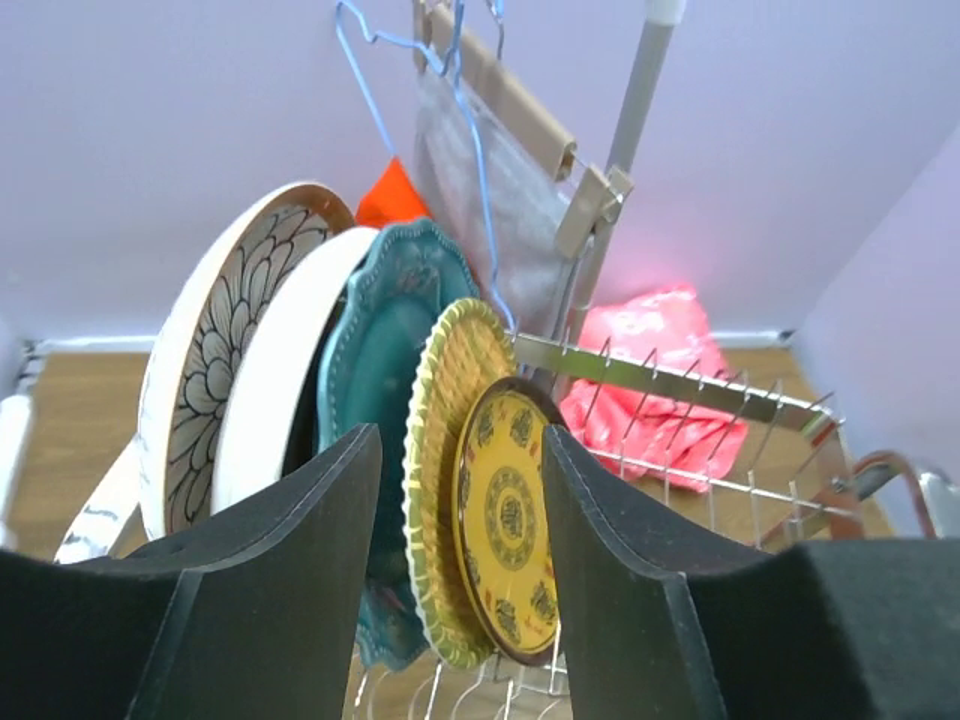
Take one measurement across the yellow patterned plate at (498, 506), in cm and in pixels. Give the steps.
Physical size ~ 13.8 cm
Edge pixels: (501, 649), (511, 379)
Apparent size = sqrt((511 - 501)**2 + (649 - 379)**2) = 270 px
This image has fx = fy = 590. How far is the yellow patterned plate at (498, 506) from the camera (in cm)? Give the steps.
Depth = focal length * physical size / apparent size = 590 * 13.8 / 270 = 30.2 cm
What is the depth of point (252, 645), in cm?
7.0
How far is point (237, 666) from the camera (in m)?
0.07
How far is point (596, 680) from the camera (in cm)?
8.2
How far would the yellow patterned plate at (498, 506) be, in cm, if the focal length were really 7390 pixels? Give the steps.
Depth = focal length * physical size / apparent size = 7390 * 13.8 / 270 = 377.7 cm
